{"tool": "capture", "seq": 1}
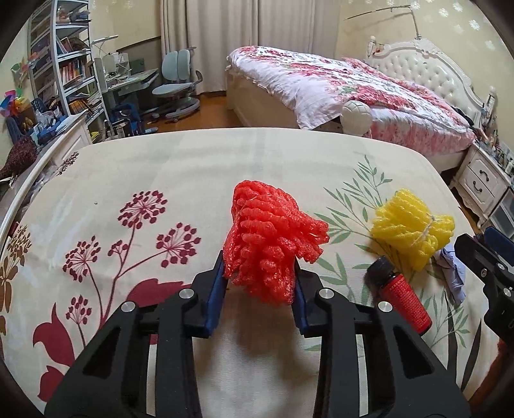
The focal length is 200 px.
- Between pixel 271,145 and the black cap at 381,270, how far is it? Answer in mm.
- 200 millimetres
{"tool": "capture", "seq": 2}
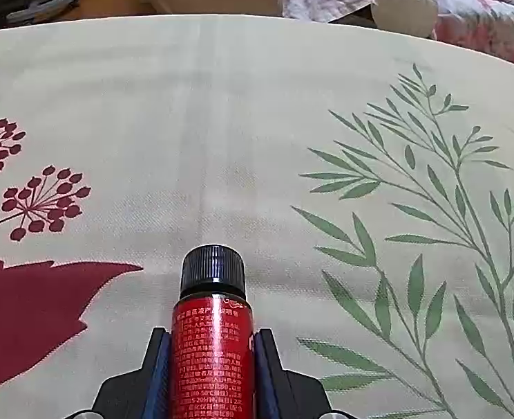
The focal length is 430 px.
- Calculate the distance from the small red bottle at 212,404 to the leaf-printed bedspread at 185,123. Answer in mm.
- 146 millimetres
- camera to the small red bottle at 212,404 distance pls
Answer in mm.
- 90 millimetres
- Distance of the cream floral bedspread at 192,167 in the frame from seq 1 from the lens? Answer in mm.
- 219 millimetres
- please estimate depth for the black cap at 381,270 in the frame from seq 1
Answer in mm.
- 115 millimetres
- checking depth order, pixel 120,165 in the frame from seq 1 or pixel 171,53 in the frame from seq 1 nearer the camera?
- pixel 120,165 in the frame from seq 1
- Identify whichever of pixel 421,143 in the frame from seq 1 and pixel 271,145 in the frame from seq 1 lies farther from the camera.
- pixel 421,143 in the frame from seq 1
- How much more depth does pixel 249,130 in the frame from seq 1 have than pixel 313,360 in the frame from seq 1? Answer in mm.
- 189 millimetres
